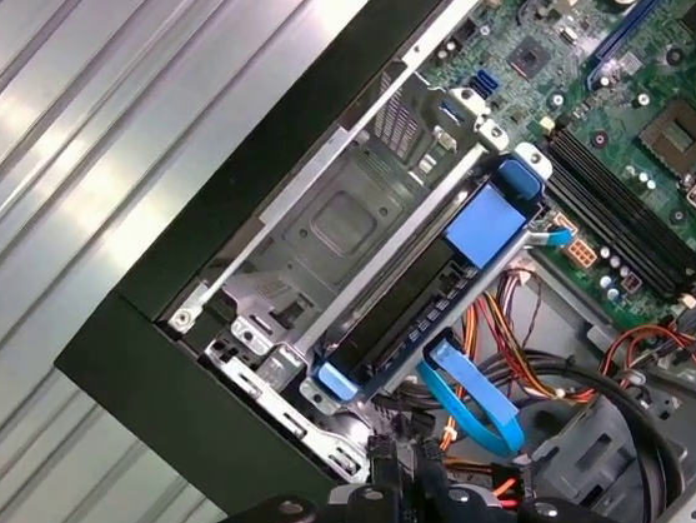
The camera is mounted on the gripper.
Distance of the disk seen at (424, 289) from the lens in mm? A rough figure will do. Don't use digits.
One hundred ninety-seven millimetres.

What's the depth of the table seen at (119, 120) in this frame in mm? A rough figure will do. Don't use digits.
Three hundred fifty-three millimetres.

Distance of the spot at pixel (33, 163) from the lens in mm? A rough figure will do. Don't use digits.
Three hundred fifty-three millimetres.

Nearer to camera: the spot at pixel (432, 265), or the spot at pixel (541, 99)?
The spot at pixel (432, 265).

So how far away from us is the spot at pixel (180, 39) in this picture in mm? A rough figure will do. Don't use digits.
Three hundred fifty-one millimetres.

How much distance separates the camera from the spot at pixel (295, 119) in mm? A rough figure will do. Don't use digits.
One hundred seventy-five millimetres.

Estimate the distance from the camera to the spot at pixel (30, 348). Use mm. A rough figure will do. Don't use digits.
Three hundred fifty-six millimetres.

